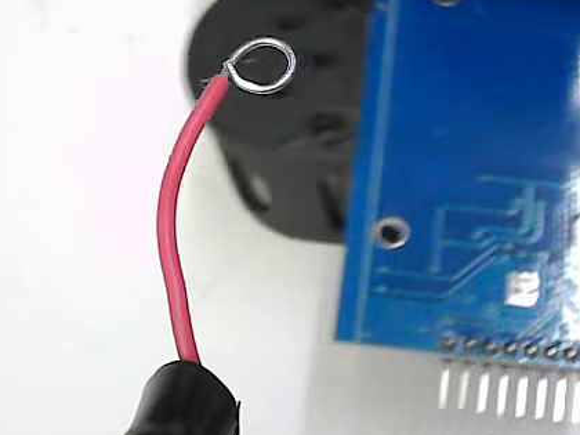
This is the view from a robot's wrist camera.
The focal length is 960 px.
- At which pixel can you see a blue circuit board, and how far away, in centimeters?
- (x=508, y=147), 24.8 centimeters
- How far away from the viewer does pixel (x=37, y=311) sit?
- Looks like 33.7 centimeters.
